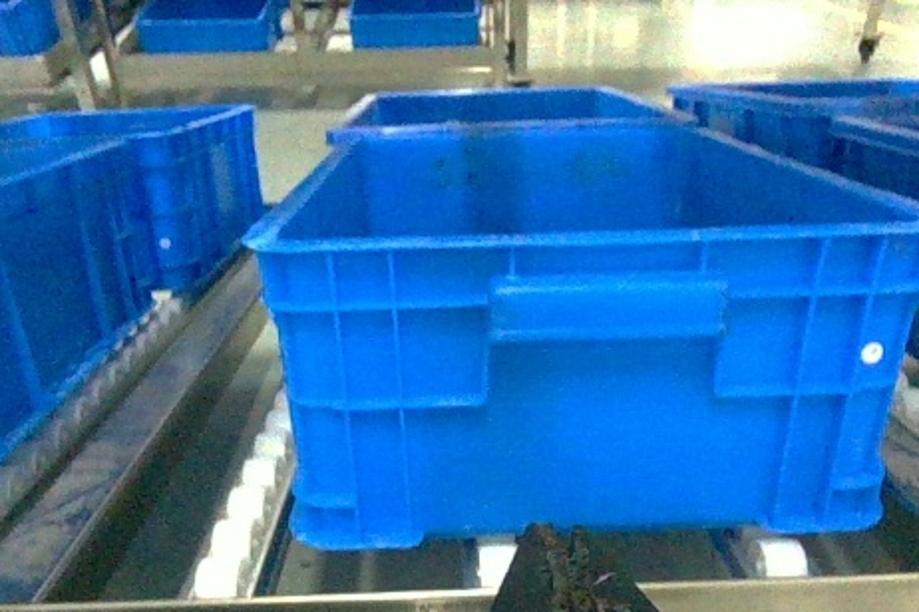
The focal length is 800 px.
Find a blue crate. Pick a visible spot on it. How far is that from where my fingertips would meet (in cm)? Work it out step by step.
Where the fingertips would meet: at (535, 601), depth ≈ 10.1 cm
Blue crate: at (563, 326), depth ≈ 34.3 cm
Forward = object depth − fingertip depth = 34.3 − 10.1 = 24.2 cm
Right of the fingertips ≈ 3.4 cm
Down from the fingertips ≈ -6.4 cm
Straight-line distance = √(forward² + right² + down²) = √(24.2² + 3.4² + (-6.4)²) = 25.3 cm
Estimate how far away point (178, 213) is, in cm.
83.8
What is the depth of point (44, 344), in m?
0.587
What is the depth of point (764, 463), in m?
0.396
